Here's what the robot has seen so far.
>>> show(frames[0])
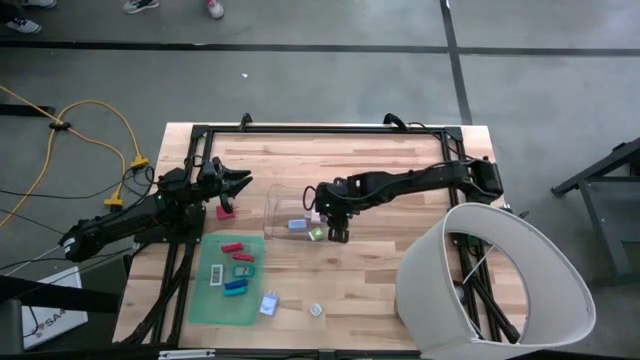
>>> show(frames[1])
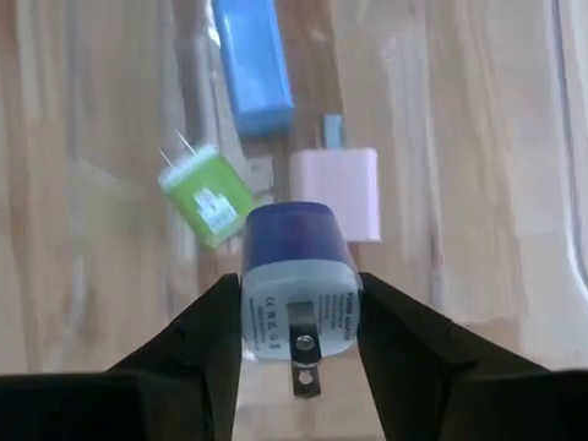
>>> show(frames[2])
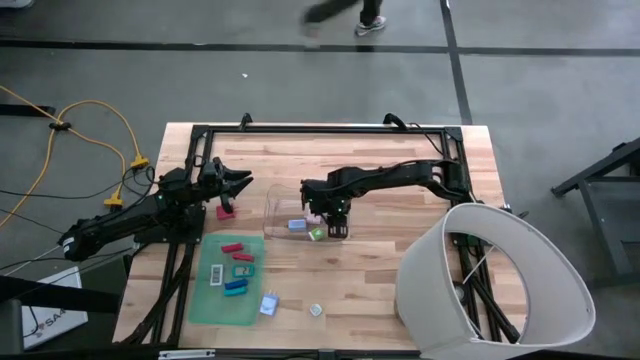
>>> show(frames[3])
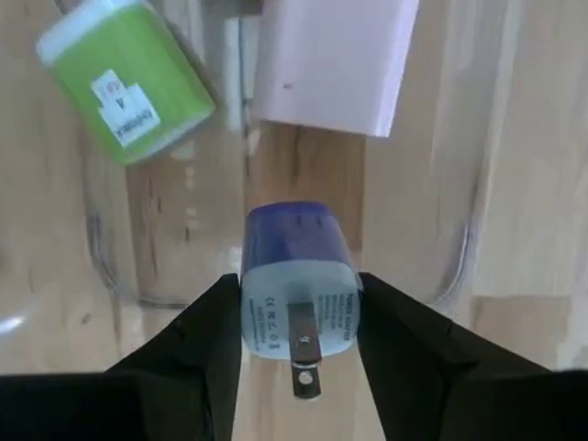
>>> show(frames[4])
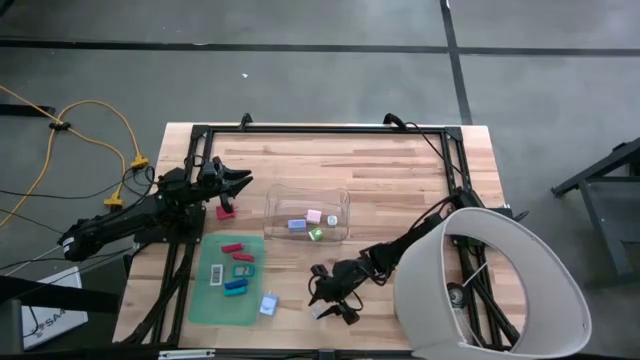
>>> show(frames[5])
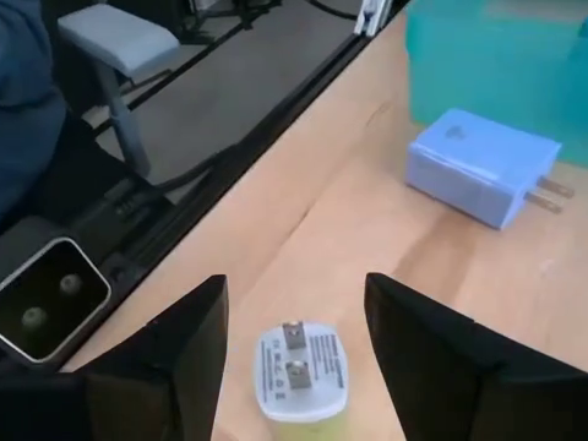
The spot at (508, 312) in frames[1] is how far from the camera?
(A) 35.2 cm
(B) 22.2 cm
B
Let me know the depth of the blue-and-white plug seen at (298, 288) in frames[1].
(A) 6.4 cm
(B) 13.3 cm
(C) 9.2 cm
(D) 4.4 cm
C
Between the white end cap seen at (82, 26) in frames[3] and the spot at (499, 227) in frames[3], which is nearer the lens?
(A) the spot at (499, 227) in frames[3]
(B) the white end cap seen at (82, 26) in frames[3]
B
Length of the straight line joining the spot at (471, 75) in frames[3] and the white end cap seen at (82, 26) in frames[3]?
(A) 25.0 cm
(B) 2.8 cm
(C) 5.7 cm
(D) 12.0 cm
D
